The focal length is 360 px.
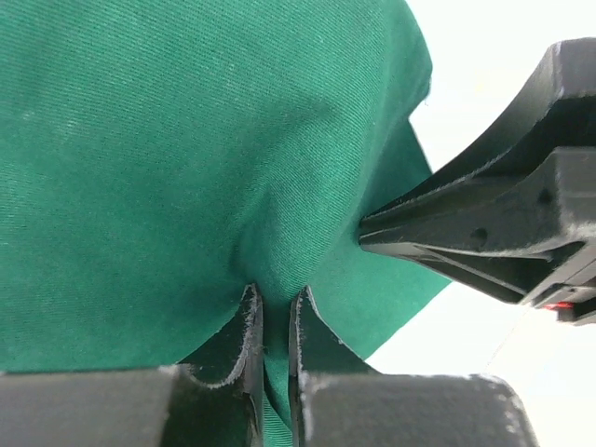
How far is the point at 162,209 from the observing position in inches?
5.10

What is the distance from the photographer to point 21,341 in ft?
0.44

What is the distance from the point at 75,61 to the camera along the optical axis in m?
0.10

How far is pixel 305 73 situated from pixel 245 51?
0.79 inches

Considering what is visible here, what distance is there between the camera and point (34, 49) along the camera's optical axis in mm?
97

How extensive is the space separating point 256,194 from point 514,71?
0.18 m

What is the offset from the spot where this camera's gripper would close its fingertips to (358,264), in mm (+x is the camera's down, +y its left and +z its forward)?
(-4, -37, 45)

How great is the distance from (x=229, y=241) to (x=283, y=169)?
0.04 m

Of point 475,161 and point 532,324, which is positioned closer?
point 475,161

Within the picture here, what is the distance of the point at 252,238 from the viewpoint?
13.4cm

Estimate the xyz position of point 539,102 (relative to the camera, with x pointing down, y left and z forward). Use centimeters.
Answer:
(-3.6, -6.8, 10.4)

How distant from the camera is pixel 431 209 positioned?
6.07 inches

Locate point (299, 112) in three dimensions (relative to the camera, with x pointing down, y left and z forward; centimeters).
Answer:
(-3.8, 0.2, 12.1)

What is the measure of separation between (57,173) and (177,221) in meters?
0.04

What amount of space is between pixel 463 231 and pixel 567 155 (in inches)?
1.86

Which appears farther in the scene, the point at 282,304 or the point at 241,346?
the point at 282,304

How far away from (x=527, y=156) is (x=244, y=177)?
9.4 cm

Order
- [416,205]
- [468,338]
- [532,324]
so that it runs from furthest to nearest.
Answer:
1. [532,324]
2. [468,338]
3. [416,205]

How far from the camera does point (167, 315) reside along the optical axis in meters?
0.15

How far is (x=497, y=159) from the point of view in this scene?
0.12 meters

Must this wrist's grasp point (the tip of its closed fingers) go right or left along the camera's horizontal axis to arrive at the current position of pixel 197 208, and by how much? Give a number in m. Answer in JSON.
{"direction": "left", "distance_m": 0.031}

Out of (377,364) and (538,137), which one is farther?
(377,364)

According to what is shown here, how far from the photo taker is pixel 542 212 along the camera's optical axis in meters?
0.10

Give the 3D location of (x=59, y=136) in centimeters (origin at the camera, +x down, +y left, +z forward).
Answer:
(-2.7, 7.3, 10.7)

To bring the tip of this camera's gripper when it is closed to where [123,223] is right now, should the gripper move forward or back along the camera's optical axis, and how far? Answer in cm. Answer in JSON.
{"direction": "back", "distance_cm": 2.0}

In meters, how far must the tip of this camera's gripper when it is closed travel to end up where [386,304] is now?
0.09

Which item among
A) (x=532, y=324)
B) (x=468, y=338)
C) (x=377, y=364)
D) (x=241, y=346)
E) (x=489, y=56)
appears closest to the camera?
(x=241, y=346)
